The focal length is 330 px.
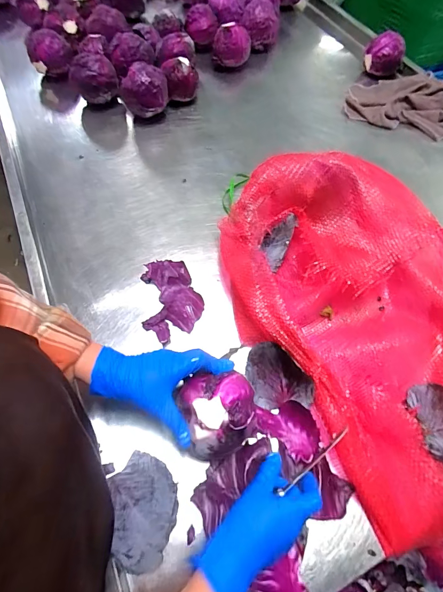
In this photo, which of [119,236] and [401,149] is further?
[401,149]

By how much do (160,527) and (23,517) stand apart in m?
0.281

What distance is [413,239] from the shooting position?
0.578m

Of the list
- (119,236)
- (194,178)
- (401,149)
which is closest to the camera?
(119,236)

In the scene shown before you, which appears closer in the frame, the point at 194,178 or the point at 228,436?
the point at 228,436

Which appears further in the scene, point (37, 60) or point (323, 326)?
point (37, 60)

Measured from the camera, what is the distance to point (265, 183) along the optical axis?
58.4cm

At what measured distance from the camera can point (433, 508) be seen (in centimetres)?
46.2

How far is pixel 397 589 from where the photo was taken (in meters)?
0.533

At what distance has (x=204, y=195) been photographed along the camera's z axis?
70.6 centimetres

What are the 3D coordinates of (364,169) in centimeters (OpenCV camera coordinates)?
(26.9, -24.0, 61.7)

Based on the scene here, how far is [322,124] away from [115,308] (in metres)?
0.702

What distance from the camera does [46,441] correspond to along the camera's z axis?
241 millimetres

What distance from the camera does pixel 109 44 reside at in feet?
2.471

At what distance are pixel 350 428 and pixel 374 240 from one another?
0.324 meters

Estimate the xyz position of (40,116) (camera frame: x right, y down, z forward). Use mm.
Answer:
(-431, -428, 765)

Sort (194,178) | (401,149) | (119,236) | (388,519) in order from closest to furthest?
(388,519) → (119,236) → (194,178) → (401,149)

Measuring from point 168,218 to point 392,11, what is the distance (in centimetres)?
226.1

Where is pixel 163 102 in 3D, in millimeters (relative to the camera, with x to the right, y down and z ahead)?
(-134, -448, 745)

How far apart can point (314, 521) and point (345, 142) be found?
0.787 metres

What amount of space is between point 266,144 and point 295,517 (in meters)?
0.752

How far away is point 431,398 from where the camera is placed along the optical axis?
1.702 ft

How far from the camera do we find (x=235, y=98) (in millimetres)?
862
